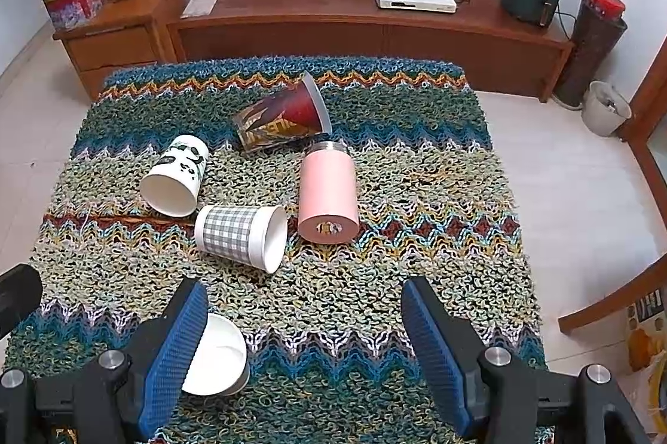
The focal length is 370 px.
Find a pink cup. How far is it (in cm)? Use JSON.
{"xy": [328, 218], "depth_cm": 37.2}
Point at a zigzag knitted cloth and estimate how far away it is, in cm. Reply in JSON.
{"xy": [334, 430], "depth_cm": 29.9}
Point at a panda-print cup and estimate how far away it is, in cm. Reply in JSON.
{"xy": [172, 185], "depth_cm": 39.7}
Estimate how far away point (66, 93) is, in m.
1.651
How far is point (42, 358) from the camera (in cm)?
32.9
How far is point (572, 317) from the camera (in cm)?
87.0
